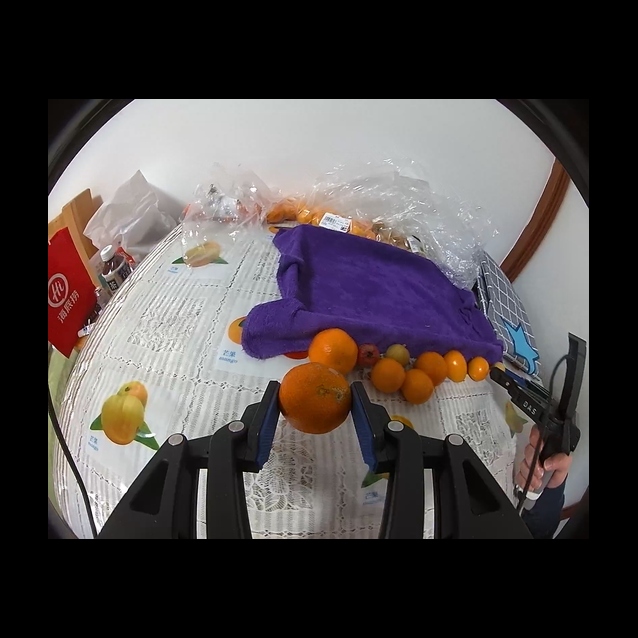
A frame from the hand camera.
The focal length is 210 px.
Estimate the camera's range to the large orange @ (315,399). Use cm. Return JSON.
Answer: {"estimate_cm": 9.7}
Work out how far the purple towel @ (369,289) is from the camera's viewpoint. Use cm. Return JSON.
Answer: {"estimate_cm": 28.1}
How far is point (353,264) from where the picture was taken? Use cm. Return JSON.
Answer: {"estimate_cm": 31.5}
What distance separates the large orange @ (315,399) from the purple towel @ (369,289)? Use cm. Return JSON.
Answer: {"estimate_cm": 22.0}
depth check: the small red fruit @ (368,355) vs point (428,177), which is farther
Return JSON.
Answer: {"estimate": "point (428,177)"}
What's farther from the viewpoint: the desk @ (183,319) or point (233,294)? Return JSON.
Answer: {"estimate": "point (233,294)"}
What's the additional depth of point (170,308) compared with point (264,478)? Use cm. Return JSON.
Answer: {"estimate_cm": 7.3}
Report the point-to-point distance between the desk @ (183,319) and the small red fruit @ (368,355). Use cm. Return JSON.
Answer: {"estimate_cm": 19.0}
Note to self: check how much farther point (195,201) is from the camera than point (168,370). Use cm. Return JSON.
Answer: {"estimate_cm": 9.6}
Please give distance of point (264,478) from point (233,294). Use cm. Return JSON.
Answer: {"estimate_cm": 19.2}
